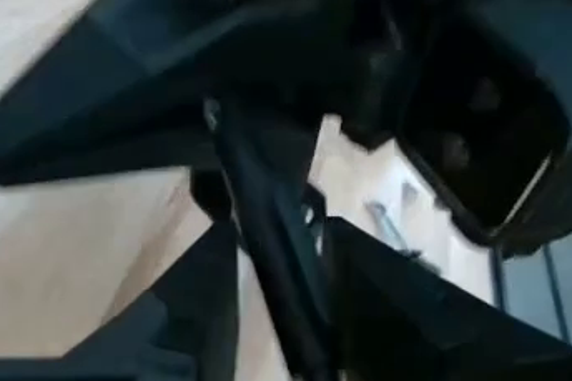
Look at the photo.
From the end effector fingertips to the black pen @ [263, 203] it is 0.014 meters.
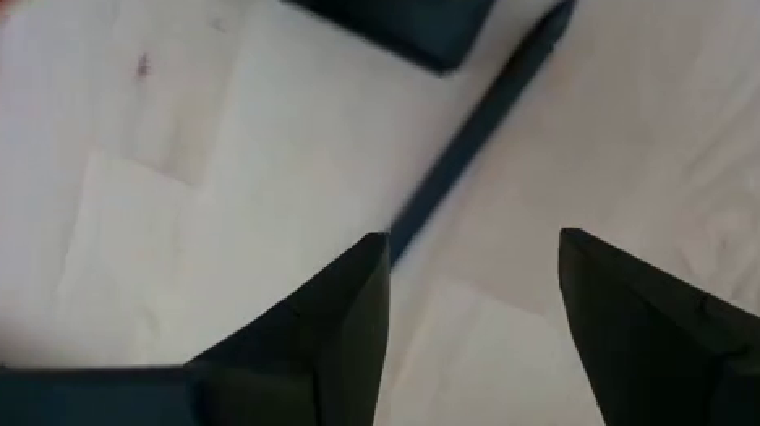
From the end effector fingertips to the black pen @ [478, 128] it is 0.070 meters.
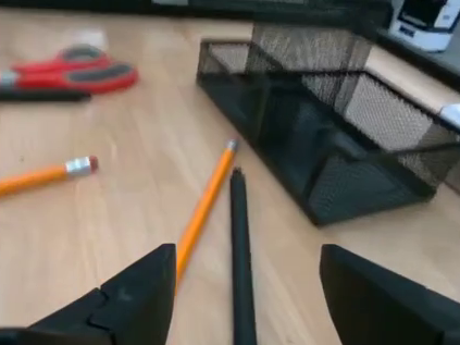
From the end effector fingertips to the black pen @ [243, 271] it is 0.069 meters.
